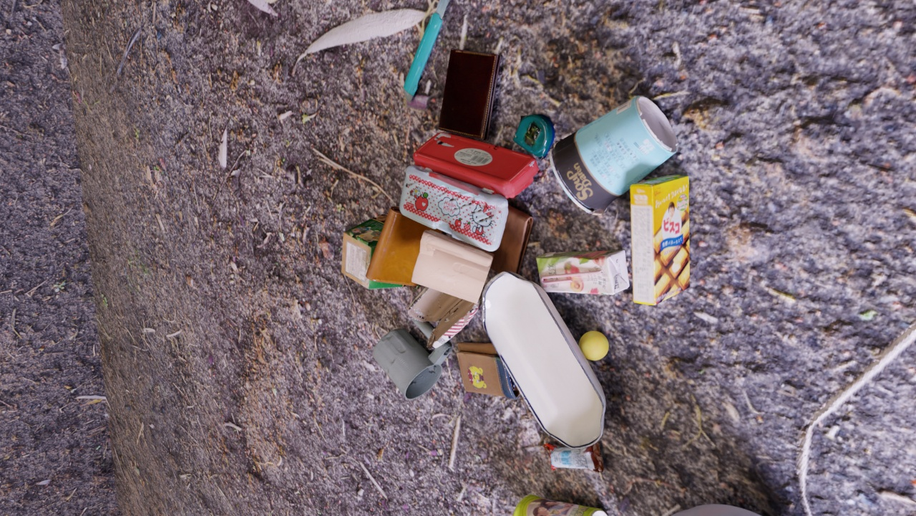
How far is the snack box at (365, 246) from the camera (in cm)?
114.2
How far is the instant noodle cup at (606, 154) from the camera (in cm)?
78.1
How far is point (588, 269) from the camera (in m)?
0.863
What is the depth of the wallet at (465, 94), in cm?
96.6
